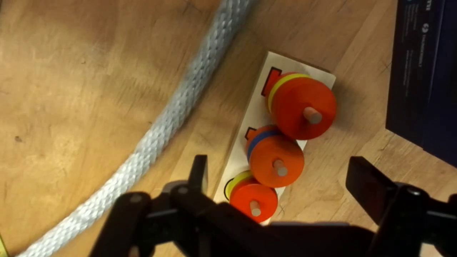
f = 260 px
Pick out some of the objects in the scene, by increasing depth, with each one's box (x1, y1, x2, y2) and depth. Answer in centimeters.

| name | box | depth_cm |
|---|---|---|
| wooden stacking peg toy | [263, 70, 336, 140] | 15.4 |
| grey braided rope | [18, 0, 255, 257] | 17.2 |
| yellow object | [268, 73, 311, 113] | 17.2 |
| dark blue box | [386, 0, 457, 167] | 17.4 |
| wooden stacking peg toy | [245, 125, 305, 188] | 17.5 |
| wooden stacking peg toy | [224, 171, 278, 223] | 19.8 |
| yellow object | [225, 170, 253, 200] | 21.3 |

